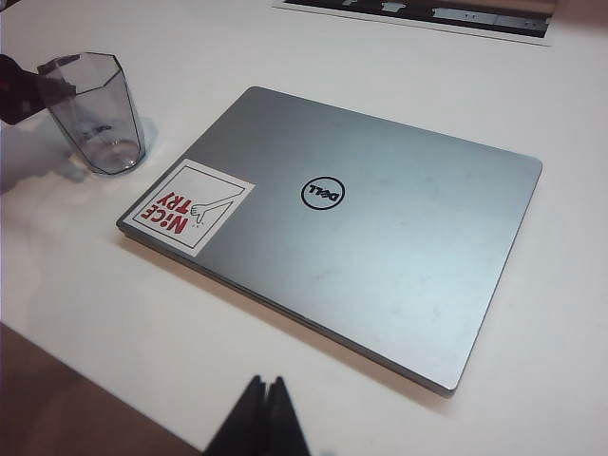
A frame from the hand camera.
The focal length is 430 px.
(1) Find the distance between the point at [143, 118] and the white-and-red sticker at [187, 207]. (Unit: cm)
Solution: 19.6 cm.
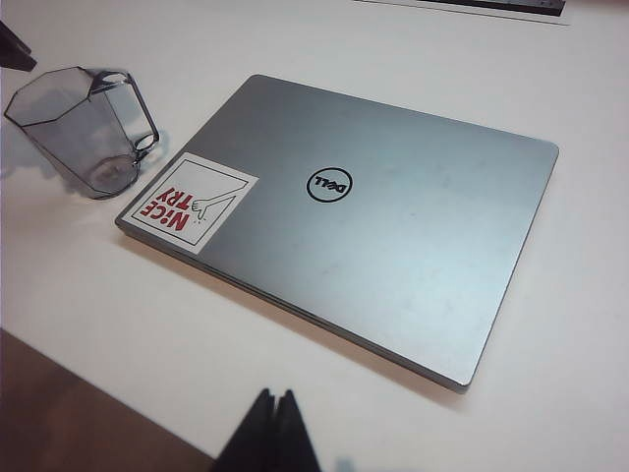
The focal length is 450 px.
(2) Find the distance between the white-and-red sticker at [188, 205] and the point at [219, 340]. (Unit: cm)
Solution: 13.0 cm.
